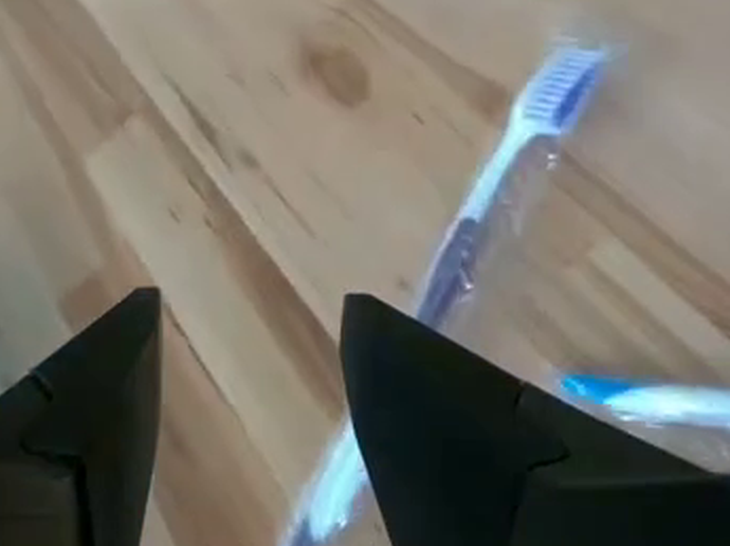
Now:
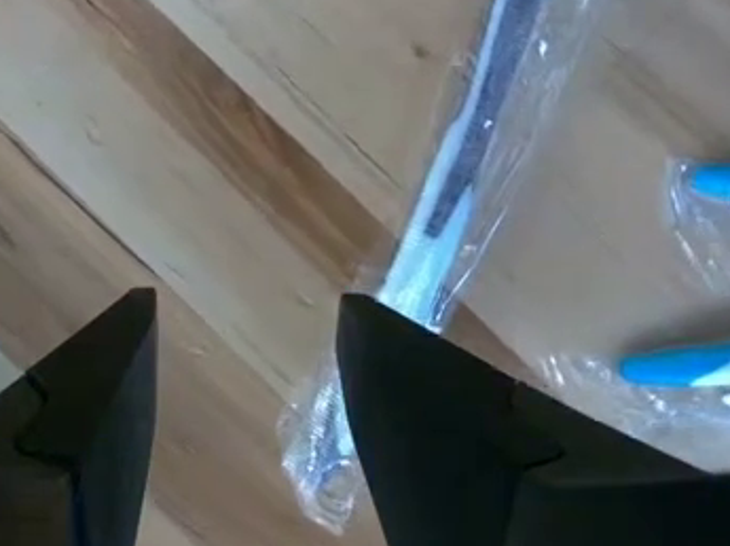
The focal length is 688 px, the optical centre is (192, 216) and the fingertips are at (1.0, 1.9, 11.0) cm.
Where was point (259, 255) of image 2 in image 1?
[288, 391]
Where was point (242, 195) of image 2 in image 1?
[285, 353]
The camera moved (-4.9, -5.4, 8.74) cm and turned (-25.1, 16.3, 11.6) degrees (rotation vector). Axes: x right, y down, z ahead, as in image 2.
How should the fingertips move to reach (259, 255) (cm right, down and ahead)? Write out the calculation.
Match in image 1: (288, 391)
Lens distortion: small
With the camera's turn undone = (288, 391) rotated by (25.1, -16.3, -11.6) degrees = (91, 82)
Disparity in y = 82 - 255 = -173 px
Pixels from centre = 82 - 216 = -134 px
Depth = (focal length * move down - pixels from centre * move ahead) / disparity = (688 * (-5.4) - (-134) * 8.74) / (-173) = (-3715.2 - (-1171.16)) / (-173) = -2544.04 / (-173) = 14.7 cm
Right of the camera = (x - centre x) * depth / focal length = (259 - 192) * 14.7 / 688 = 1.4 cm
Down from the camera = (y - centre y) * depth / focal length = (255 - 216) * 14.7 / 688 = 0.8 cm
From the fingertips = (right, down, depth) - fingertips = (1.4, 0.8, 14.7) - (1.0, 1.9, 11.0) = (0.4, -1.1, 3.7) cm
Between the fingers? no
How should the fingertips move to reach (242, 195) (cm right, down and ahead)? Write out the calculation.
Match in image 1: (285, 353)
Lens distortion: small
With the camera's turn undone = (285, 353) rotated by (25.1, -16.3, -11.6) degrees = (81, 45)
Disparity in x = 81 - 242 = -161 px
Pixels from centre = 81 - 192 = -111 px
Depth = (focal length * move right - pixels from centre * move ahead) / disparity = (688 * (-4.9) - (-111) * 8.74) / (-161) = (-3371.2 - (-970.14)) / (-161) = -2401.06 / (-161) = 14.9 cm
Right of the camera = (x - centre x) * depth / focal length = (242 - 192) * 14.9 / 688 = 1.1 cm
Down from the camera = (y - centre y) * depth / focal length = (195 - 216) * 14.9 / 688 = -0.5 cm
From the fingertips = (right, down, depth) - fingertips = (1.1, -0.5, 14.9) - (1.0, 1.9, 11.0) = (0.1, -2.4, 3.9) cm
Between the fingers? no
